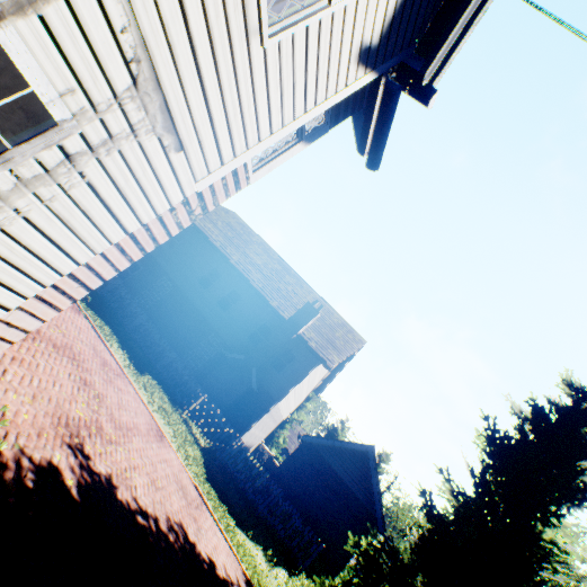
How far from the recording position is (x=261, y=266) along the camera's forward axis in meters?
25.7

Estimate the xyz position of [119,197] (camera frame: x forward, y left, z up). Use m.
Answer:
(3.13, 1.51, 0.84)

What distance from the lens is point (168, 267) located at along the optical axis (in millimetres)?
23438

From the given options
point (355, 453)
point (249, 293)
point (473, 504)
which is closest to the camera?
point (473, 504)

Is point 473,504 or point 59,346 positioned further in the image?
point 473,504

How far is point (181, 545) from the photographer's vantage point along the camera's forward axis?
27.7 ft

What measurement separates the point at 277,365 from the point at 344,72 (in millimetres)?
18573

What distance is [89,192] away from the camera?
2.89 metres

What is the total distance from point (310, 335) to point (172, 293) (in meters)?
8.95

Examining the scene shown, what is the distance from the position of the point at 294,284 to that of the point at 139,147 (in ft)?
78.5

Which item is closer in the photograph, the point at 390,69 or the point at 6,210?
the point at 6,210

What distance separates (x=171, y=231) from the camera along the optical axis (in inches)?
187

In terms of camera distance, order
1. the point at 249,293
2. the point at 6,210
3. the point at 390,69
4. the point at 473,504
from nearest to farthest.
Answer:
1. the point at 6,210
2. the point at 390,69
3. the point at 473,504
4. the point at 249,293

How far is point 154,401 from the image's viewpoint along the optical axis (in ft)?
46.0

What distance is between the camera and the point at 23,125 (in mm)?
2596

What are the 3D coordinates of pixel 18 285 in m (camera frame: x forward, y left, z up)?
(3.08, 2.31, 0.07)

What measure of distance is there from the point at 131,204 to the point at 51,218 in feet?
2.11

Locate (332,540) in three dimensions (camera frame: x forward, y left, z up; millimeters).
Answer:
(17609, -1876, -11642)

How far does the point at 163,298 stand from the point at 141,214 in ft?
66.6

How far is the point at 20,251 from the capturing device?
9.40ft

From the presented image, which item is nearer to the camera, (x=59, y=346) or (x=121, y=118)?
(x=121, y=118)

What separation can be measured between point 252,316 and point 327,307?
7.21 m

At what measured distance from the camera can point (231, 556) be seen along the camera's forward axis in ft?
36.4
